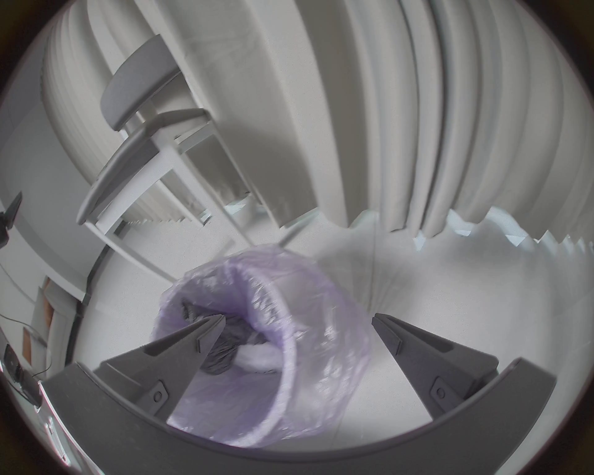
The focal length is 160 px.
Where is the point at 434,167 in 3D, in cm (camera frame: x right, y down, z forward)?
(24.1, -12.3, 21.0)

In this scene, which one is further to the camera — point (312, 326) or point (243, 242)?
point (243, 242)

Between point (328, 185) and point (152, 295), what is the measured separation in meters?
0.90

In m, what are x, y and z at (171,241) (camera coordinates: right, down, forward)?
(-0.742, 0.023, 0.804)

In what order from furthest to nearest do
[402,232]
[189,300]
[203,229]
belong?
1. [203,229]
2. [402,232]
3. [189,300]

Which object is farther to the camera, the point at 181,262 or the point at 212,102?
the point at 181,262

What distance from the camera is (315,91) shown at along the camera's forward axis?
20.1 cm

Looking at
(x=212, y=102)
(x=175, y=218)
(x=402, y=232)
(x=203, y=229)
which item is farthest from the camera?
(x=175, y=218)

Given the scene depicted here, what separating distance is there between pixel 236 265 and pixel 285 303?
0.09 meters

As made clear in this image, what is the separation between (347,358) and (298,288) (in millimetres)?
95

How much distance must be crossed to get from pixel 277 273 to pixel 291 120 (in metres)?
0.35

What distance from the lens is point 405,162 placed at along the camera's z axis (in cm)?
24.3

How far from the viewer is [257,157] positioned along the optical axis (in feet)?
1.19

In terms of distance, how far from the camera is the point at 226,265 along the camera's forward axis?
203 mm

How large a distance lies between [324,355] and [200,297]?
0.20m

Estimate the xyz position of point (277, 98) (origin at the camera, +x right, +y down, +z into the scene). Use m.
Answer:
(-0.040, -0.306, 0.280)

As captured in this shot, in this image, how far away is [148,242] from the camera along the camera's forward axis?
37.70 inches

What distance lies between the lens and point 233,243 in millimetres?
596

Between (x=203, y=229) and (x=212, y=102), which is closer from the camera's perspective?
(x=212, y=102)

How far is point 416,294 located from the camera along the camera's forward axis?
29.9 centimetres

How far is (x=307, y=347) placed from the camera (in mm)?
127

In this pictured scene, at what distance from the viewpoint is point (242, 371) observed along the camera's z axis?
7.66 inches

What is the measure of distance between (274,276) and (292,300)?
0.112 feet
